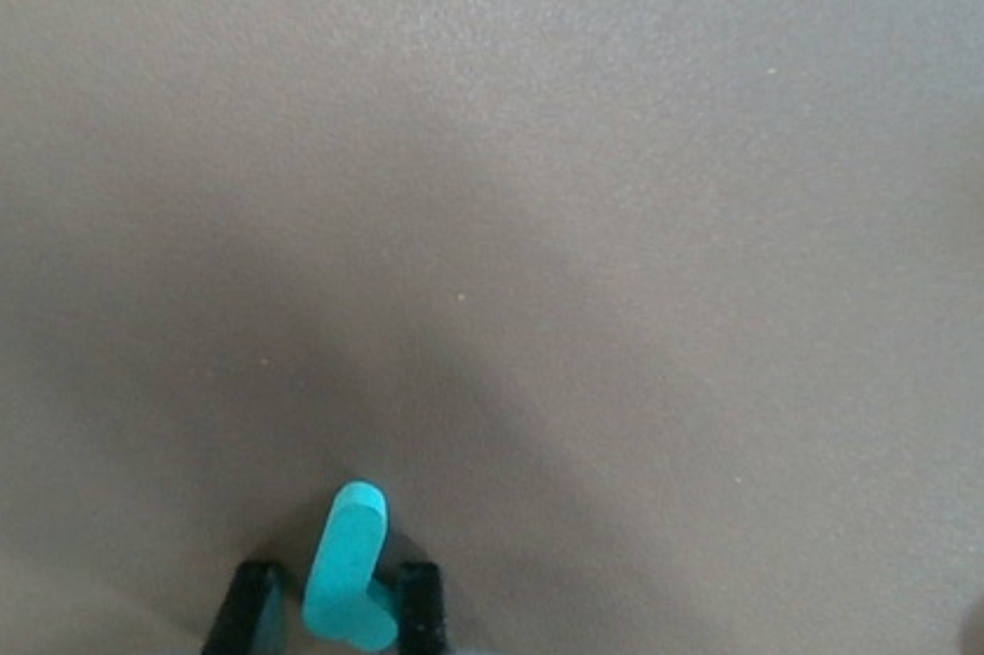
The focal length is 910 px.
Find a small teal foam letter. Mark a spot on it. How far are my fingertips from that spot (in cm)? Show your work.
Where the fingertips would meet: at (340, 617), depth ≈ 16.4 cm
Small teal foam letter: at (353, 564), depth ≈ 14.4 cm
Forward = object depth - fingertip depth = 14.4 - 16.4 = -2.0 cm
Right of the fingertips ≈ 0.3 cm
Down from the fingertips ≈ -1.6 cm
Total distance = sqrt(forward^2 + right^2 + down^2) = sqrt((-2.0)^2 + 0.3^2 + (-1.6)^2) = 2.6 cm
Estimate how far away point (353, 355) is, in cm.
14.9
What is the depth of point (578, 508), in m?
0.155
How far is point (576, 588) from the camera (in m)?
0.158
